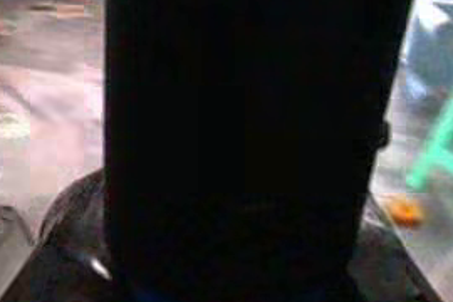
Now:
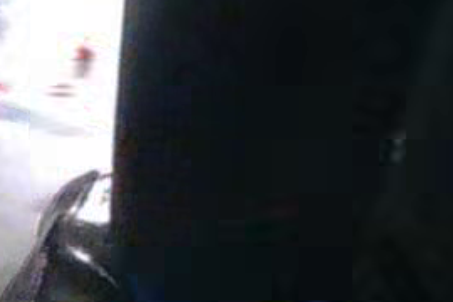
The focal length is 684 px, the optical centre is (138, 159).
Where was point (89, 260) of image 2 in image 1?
on the gripper
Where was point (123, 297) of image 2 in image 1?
on the gripper
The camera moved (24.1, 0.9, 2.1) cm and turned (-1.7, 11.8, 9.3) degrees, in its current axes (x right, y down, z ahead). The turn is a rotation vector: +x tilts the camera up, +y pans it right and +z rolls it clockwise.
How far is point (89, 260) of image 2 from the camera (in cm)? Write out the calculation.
Match in image 1: it moves with the camera, so can't triangulate
Depth by eye ≈ 6.9 cm
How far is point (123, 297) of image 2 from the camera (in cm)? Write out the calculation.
Match in image 1: it moves with the camera, so can't triangulate
Depth by eye ≈ 6.7 cm
